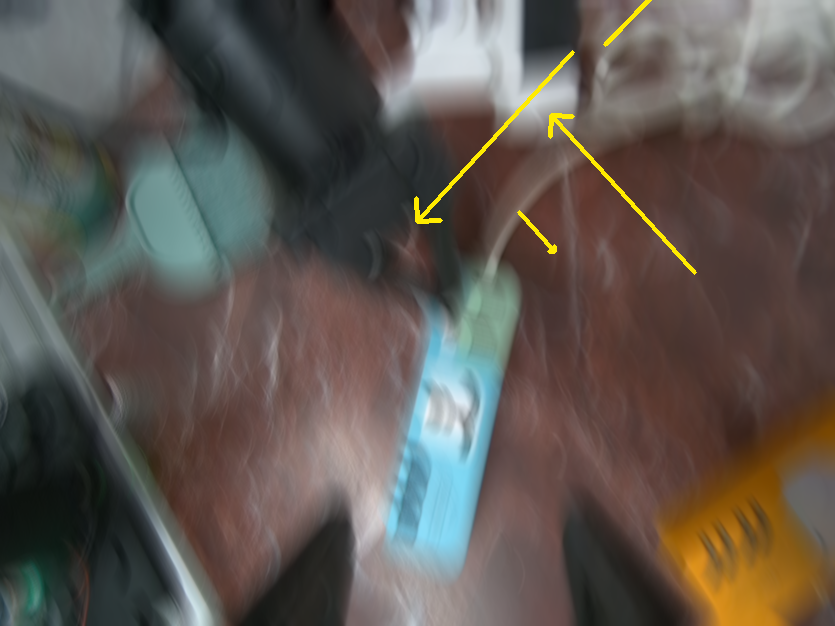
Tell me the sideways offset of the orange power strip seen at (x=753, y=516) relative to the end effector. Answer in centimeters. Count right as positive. 15.7
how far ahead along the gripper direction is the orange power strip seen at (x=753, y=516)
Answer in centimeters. 6.2
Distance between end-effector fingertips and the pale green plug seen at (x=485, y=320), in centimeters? 9.0
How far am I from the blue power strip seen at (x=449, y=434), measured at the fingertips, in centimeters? 11.5
